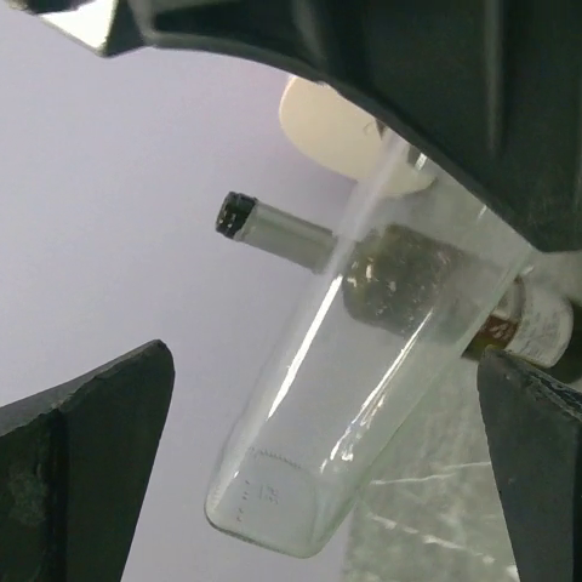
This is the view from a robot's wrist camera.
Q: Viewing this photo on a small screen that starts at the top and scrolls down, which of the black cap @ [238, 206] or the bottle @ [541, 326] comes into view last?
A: the bottle
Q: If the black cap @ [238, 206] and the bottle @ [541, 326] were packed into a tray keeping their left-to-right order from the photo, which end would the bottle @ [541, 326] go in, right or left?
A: right
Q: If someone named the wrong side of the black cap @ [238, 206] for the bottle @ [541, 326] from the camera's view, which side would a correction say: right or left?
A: right
